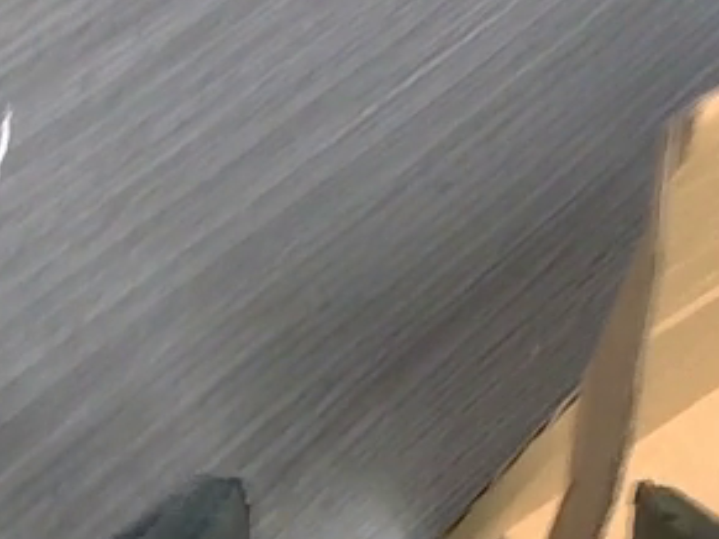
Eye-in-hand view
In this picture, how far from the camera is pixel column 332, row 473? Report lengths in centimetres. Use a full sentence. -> The depth of pixel column 332, row 473 is 25.0 centimetres.
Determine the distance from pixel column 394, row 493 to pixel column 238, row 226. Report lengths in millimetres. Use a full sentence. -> distance from pixel column 394, row 493 to pixel column 238, row 226 is roughly 80 millimetres
